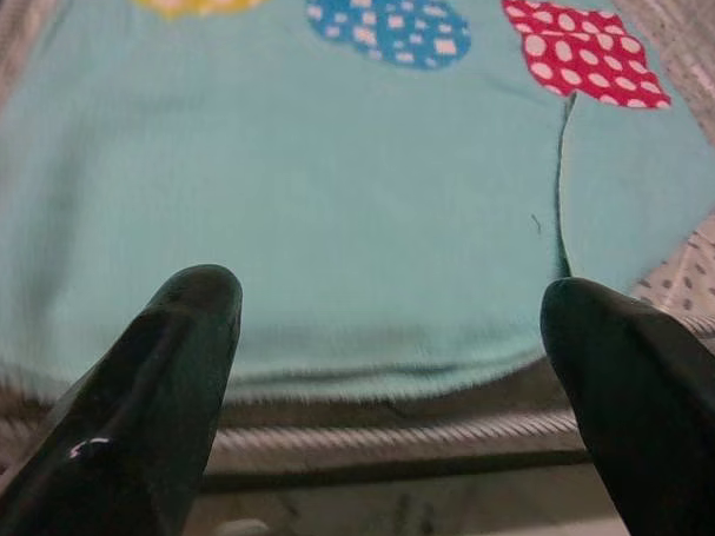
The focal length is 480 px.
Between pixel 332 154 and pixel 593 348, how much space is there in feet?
0.66

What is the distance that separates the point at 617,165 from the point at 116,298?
312mm

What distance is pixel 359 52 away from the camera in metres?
0.32

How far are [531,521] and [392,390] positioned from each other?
1.652 ft

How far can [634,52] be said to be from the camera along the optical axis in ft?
1.40

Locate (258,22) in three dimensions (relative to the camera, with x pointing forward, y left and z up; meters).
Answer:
(0.311, 0.065, 0.161)

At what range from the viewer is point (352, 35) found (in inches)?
13.02

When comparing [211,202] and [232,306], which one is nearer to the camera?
[232,306]

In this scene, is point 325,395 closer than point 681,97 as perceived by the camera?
Yes

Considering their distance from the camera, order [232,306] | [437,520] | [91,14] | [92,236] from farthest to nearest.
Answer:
[437,520] → [91,14] → [92,236] → [232,306]

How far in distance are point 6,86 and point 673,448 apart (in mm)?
304

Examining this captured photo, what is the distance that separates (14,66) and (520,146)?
11.41 inches

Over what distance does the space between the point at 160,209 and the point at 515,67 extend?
11.21 inches

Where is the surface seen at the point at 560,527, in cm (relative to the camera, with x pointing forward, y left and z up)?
(59.4, -25.5, -32.6)

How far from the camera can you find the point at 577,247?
0.26 m

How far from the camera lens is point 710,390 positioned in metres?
0.06

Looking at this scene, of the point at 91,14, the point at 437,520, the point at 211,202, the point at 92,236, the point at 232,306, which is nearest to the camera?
the point at 232,306

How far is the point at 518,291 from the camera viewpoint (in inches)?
9.19

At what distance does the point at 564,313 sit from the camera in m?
0.09

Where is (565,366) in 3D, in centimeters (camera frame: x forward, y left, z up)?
(9.2, -4.1, -1.9)

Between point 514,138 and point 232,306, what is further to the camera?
point 514,138

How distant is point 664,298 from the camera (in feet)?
0.86

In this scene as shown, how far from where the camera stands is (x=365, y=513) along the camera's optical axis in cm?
55.2
